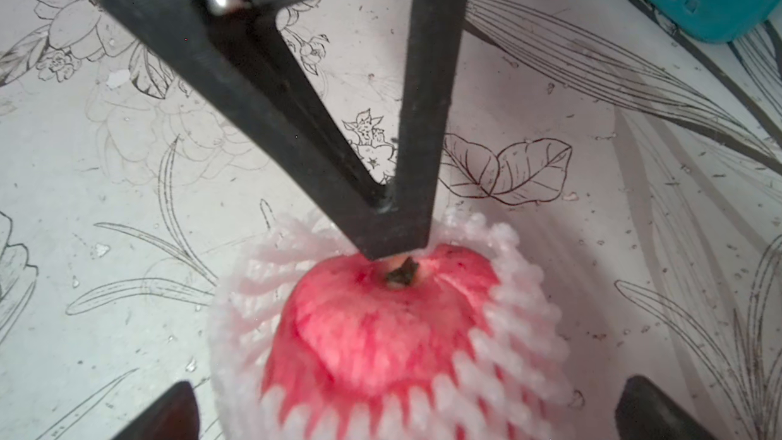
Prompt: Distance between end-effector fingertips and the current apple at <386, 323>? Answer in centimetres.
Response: 1.8 cm

